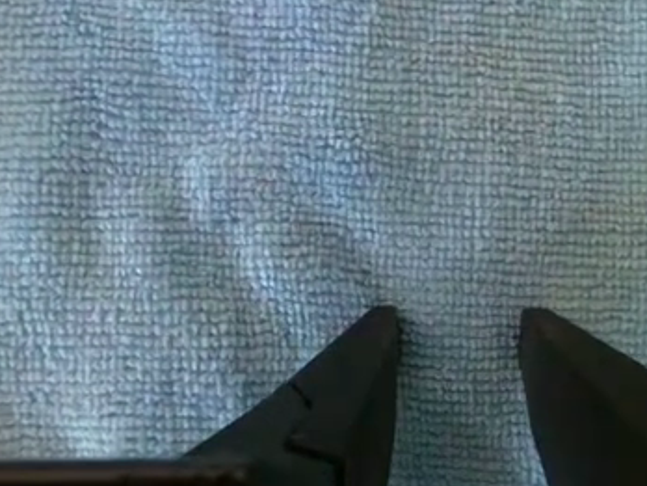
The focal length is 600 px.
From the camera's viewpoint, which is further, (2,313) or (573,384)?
(2,313)

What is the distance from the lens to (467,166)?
11.0cm

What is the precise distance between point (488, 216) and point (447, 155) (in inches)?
0.54

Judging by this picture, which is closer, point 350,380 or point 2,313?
point 350,380

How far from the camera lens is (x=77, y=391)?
11.4 cm

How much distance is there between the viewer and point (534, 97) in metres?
0.109

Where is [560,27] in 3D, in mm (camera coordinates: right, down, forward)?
(45, -42, 110)

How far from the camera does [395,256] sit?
11.0 cm

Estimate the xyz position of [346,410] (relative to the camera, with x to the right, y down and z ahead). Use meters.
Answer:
(0.003, 0.019, 0.068)

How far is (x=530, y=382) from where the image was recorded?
9.4 cm

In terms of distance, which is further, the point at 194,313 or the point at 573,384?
the point at 194,313

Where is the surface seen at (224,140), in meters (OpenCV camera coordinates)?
(-0.018, -0.019, 0.114)

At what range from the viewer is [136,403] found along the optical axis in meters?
0.113

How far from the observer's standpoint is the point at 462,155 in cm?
11.0

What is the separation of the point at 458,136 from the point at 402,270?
2.7cm

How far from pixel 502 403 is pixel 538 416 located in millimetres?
16

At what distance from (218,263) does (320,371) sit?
0.040m

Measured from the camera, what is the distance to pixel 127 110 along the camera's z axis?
0.116 metres

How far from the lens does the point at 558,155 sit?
0.108m

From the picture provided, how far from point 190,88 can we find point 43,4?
3.1 cm
